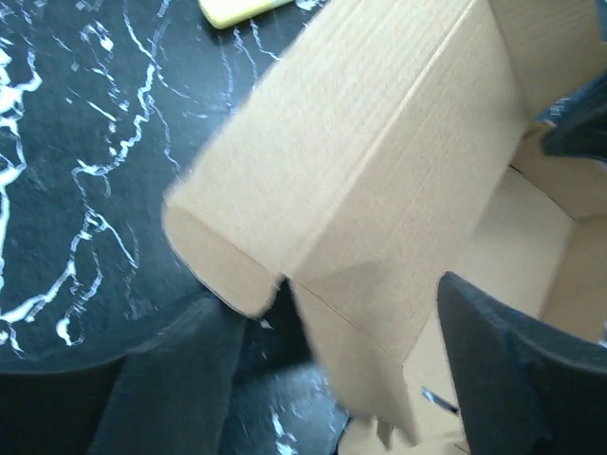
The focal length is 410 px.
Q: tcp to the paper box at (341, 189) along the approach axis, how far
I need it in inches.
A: Close to 1.0 in.
